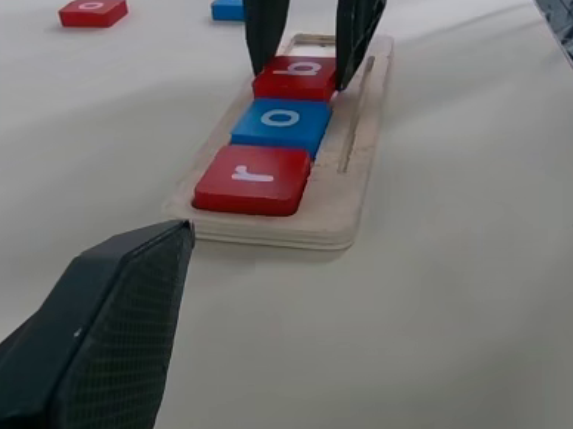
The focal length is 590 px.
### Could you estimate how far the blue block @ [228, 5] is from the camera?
From where the picture was taken, the blue block @ [228, 5] is about 13.1 in away.

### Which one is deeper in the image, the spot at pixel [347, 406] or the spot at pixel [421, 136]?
For the spot at pixel [421, 136] versus the spot at pixel [347, 406], the deeper object is the spot at pixel [421, 136].

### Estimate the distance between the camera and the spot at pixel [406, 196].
The z-distance from the camera to the spot at pixel [406, 196] is 7.4 in.

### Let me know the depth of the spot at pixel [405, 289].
The z-distance from the camera to the spot at pixel [405, 289] is 6.0 in.

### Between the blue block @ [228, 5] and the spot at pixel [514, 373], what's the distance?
The distance of the blue block @ [228, 5] from the spot at pixel [514, 373] is about 10.7 in.

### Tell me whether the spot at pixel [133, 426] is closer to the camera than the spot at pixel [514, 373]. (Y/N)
Y.

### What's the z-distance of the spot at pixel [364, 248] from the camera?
The image puts the spot at pixel [364, 248] at a depth of 6.6 in.

